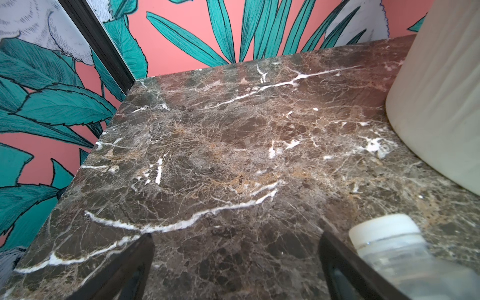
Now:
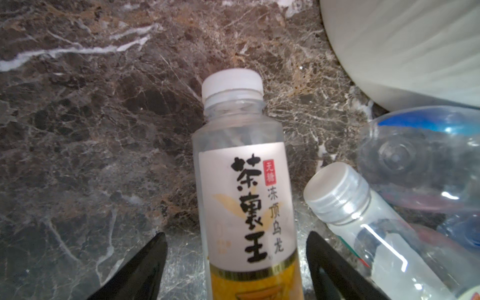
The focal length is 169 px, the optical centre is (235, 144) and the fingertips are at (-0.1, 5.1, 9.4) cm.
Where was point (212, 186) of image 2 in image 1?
out of view
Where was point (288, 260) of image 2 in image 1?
out of view
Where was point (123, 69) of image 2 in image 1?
[262, 217]
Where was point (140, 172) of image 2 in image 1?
out of view
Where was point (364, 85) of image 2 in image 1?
out of view
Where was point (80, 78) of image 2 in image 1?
[232, 228]
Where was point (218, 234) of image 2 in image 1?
out of view
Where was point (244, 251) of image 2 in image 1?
out of view
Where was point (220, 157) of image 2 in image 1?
out of view
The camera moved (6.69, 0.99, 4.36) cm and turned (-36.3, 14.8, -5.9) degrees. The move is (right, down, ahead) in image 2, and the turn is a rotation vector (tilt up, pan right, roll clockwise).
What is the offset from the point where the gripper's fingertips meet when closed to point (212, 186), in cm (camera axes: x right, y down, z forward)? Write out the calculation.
Same point in image 1: out of view, so can't triangulate
Depth ≈ 8.6 cm
Right of the camera = (x − centre x) × depth ÷ focal length = (212 − 235) × 8.6 ÷ 169 = -1.2 cm
Down from the camera = (y − centre y) × depth ÷ focal length = (186 − 144) × 8.6 ÷ 169 = 2.1 cm
From the fingertips = (right, down, depth) − fingertips = (-1.2, 2.1, 8.6) − (-0.1, 5.1, 9.4) = (-1.1, -3.0, -0.8) cm
Between the fingers? no
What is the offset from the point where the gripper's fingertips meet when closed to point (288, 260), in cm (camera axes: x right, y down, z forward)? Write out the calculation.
Same point in image 1: out of view, so can't triangulate
Depth ≈ 8.5 cm
Right of the camera ≈ 2.7 cm
Down from the camera ≈ 5.5 cm
From the fingertips = (right, down, depth) − fingertips = (2.7, 5.5, 8.5) − (-0.1, 5.1, 9.4) = (2.8, 0.4, -0.9) cm
Between the fingers? maybe
